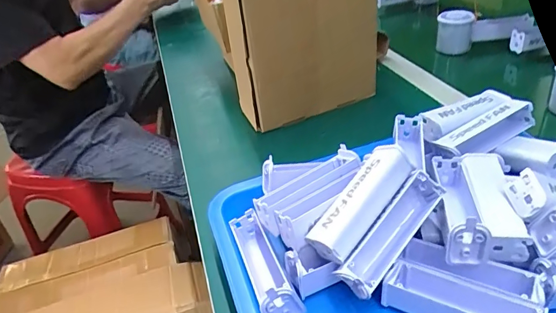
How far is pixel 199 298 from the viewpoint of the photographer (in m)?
0.747

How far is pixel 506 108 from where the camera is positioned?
1.421 feet

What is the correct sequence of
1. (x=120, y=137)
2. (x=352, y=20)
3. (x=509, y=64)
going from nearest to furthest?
(x=352, y=20)
(x=509, y=64)
(x=120, y=137)

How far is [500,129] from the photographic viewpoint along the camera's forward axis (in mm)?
431

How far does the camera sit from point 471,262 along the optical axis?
0.310 metres

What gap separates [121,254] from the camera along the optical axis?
959 mm

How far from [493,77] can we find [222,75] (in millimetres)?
472

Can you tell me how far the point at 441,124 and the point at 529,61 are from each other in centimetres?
40.2

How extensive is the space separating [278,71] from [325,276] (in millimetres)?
286

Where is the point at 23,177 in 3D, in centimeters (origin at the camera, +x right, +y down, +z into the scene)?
(-68.4, 5.7, 115.2)

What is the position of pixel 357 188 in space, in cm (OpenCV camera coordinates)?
(6.3, 2.5, 33.6)

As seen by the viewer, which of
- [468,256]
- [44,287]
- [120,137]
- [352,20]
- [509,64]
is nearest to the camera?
[468,256]

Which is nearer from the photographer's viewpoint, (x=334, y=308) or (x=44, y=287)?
(x=334, y=308)

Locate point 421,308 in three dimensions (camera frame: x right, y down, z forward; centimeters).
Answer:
(10.2, 10.8, 30.5)

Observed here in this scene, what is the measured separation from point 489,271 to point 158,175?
0.822 metres

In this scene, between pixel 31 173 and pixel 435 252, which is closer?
pixel 435 252

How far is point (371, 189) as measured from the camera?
33.3 cm

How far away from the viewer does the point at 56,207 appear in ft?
4.418

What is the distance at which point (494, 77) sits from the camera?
73.5cm

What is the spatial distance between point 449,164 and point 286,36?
25.3 centimetres

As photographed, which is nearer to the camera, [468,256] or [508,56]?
[468,256]

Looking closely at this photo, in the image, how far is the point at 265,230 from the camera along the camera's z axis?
36.8cm

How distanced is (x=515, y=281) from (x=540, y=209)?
5.5 centimetres
